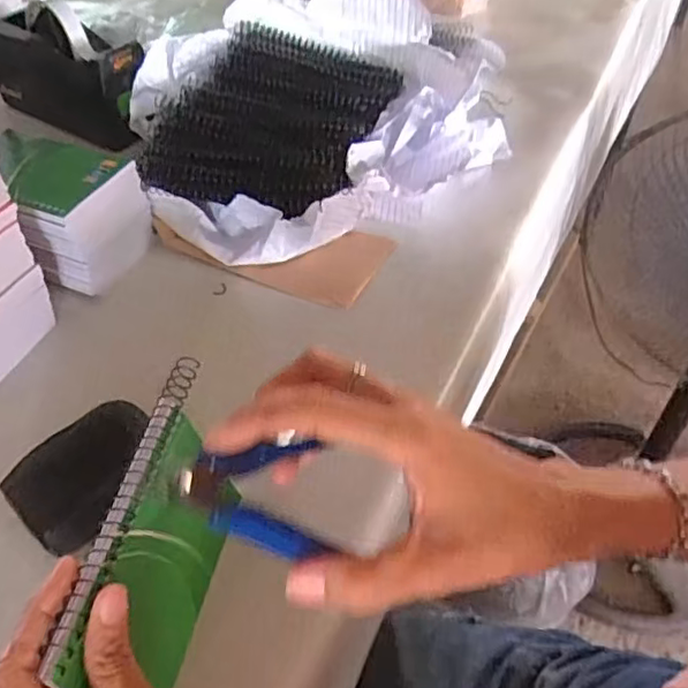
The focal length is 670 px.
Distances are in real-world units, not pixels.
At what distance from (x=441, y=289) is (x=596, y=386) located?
945 millimetres

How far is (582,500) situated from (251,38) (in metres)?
0.48

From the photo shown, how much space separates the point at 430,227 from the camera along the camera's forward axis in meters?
0.55

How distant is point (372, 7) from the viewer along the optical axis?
569 millimetres

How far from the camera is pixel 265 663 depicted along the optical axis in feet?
1.08

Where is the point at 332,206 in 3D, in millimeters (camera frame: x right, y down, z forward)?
(-9, -101, 485)

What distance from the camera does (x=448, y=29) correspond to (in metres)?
0.75

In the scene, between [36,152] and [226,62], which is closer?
[36,152]

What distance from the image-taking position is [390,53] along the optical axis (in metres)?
0.59

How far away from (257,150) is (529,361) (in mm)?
1017

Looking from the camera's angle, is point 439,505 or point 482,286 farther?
point 482,286

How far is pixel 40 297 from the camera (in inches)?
17.73

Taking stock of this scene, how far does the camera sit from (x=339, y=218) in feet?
1.64

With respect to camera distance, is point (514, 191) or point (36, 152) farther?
point (514, 191)

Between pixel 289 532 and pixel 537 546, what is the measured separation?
0.10 metres

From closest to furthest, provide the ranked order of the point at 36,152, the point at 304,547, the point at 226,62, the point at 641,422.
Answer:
1. the point at 304,547
2. the point at 36,152
3. the point at 226,62
4. the point at 641,422

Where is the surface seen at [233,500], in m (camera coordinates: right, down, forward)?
(-0.043, 0.060, 0.261)

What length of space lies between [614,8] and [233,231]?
56.8cm

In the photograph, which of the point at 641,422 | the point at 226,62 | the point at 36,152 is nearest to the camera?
the point at 36,152

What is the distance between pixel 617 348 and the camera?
1.41 m

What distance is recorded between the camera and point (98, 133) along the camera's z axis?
0.63 metres

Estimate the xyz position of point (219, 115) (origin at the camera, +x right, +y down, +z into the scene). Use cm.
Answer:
(-10.0, -18.4, 52.0)

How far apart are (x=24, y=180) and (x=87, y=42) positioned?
214mm
